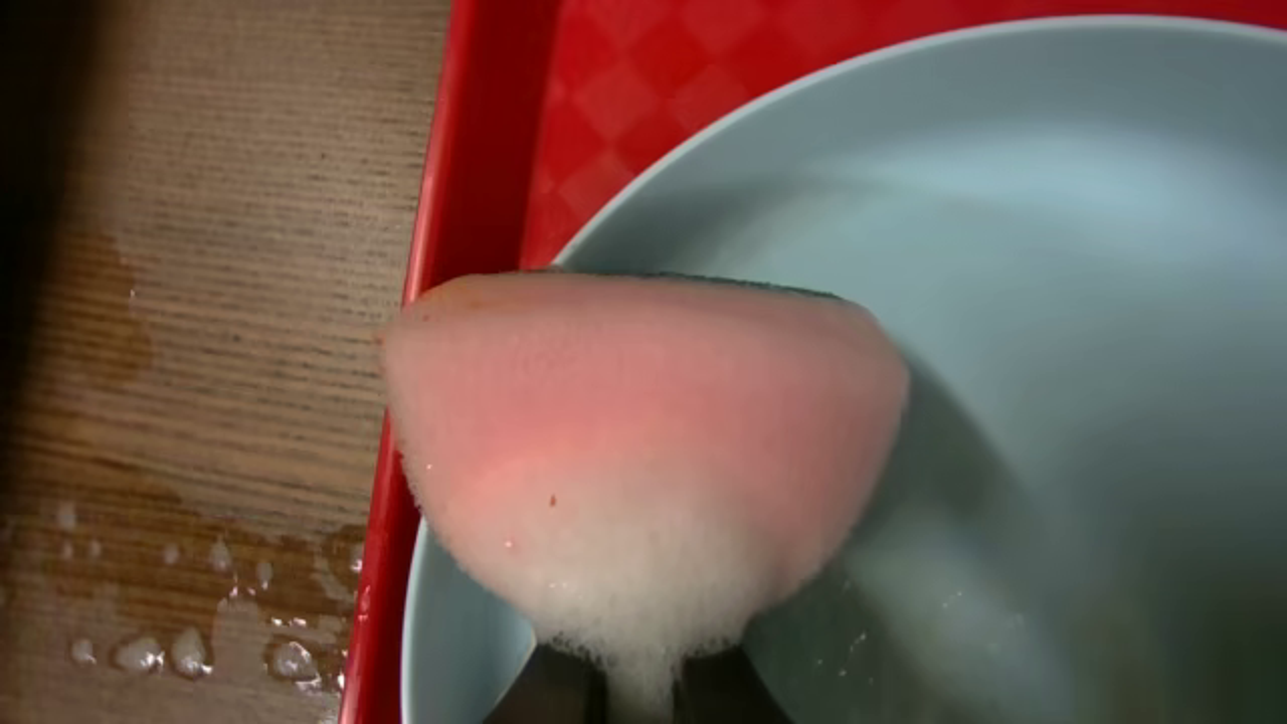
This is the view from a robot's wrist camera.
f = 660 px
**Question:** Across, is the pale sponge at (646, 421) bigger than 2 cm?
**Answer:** yes

